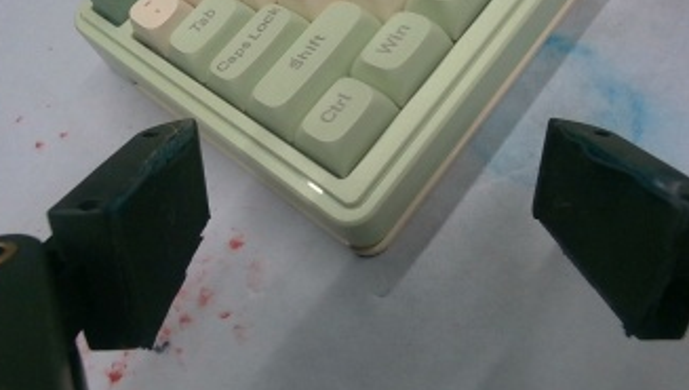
**Question:** For this image, determine the depth of the Ctrl key @ (344, 114).
A. 7.5 cm
B. 10.9 cm
C. 15.9 cm
**Answer:** B

**Question:** What is the true 3D distance from the Ctrl key @ (344, 114) to the spot at pixel (211, 66)?
A. 9.2 cm
B. 4.5 cm
C. 2.2 cm
**Answer:** B

**Question:** What is the distance between the camera and the spot at pixel (673, 351)?
A. 4.4 cm
B. 9.5 cm
**Answer:** B

**Question:** What is the distance between the camera and the spot at pixel (211, 66)?
A. 12.7 cm
B. 7.6 cm
C. 2.7 cm
D. 4.6 cm
**Answer:** A

